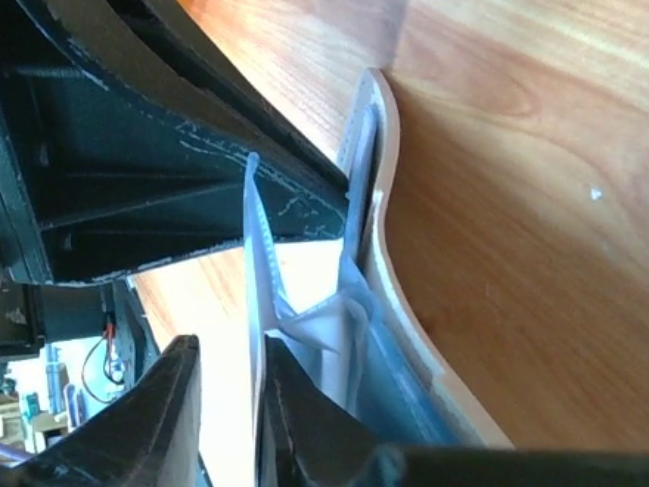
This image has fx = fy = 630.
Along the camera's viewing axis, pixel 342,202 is 166 mm out.
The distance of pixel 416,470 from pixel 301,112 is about 180 mm.
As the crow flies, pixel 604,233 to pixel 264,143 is 72 mm.
